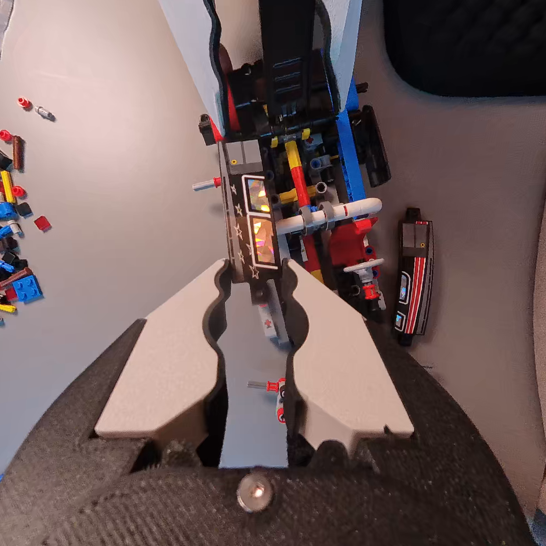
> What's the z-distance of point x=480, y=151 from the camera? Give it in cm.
23.8 centimeters, roughly.
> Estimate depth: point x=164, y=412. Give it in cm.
I'd say 6.4 centimeters.
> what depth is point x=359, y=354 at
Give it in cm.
Roughly 8.3 centimeters.
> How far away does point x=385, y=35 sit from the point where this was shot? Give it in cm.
I'd say 23.6 centimeters.
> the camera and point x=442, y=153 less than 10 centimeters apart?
No
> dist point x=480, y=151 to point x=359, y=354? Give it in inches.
9.2 inches or so.
